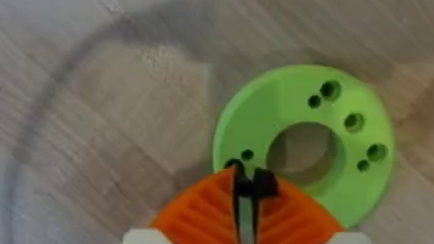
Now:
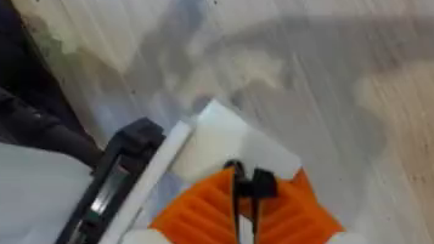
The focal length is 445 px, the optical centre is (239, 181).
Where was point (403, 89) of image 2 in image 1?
[26, 112]
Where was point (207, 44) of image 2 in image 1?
out of view
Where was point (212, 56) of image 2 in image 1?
out of view
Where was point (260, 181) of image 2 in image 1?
on the gripper
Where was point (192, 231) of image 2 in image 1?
on the gripper
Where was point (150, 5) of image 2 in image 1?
out of view
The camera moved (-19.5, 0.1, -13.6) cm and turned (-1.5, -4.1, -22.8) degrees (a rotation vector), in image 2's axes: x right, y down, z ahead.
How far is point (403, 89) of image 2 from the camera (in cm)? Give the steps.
Match in image 1: (26, 112)
Lens distortion: small
Without the rotation = (26, 112) rotated by (1.5, 4.1, 22.8) degrees = (106, 33)
Disparity in x = 106 − 403 = -297 px
Pixels from centre = 106 − 239 = -133 px
Depth = (focal length × move right − pixels from centre × move ahead) ÷ disparity = (445 × (-19.5) − (-133) × (-13.6)) ÷ (-297) = (-8677.5 − 1808.8) ÷ (-297) = -10486.3 ÷ (-297) = 35.3 cm
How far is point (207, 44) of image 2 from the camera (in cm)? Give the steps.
Match in image 1: out of view, so can't triangulate
Depth ≈ 36.2 cm
